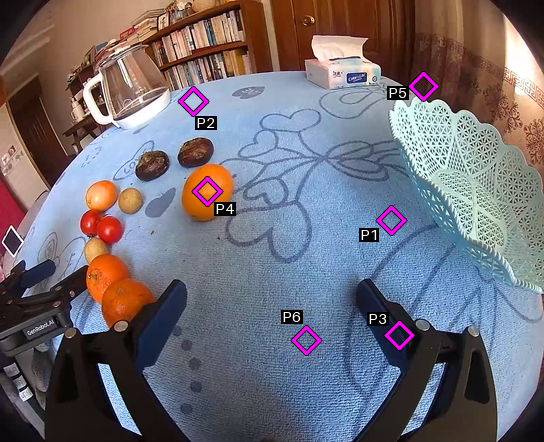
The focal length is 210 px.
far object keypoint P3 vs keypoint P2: Keypoint P2.
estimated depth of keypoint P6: 9.8 centimetres.
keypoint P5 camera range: 57.6 centimetres.
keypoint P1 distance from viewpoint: 13.5 centimetres.
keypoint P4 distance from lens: 14.1 centimetres.
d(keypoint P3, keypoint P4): 13.9 centimetres.
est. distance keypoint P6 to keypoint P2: 43.5 centimetres.
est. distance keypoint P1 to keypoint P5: 93.6 centimetres.
